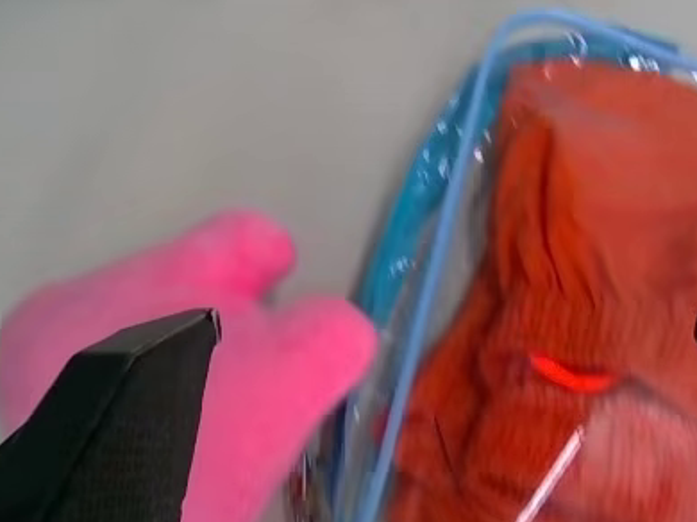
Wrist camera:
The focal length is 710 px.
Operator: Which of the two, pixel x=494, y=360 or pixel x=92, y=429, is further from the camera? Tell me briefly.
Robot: Pixel x=494, y=360 is more distant.
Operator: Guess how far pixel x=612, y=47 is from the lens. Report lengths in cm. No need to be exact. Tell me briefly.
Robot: Estimated at 30 centimeters.
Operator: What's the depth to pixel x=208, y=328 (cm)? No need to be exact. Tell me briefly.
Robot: Roughly 10 centimeters from the viewpoint.
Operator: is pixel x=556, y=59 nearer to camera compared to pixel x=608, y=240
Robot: no
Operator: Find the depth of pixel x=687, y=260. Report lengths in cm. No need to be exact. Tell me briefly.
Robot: About 22 centimeters from the camera.
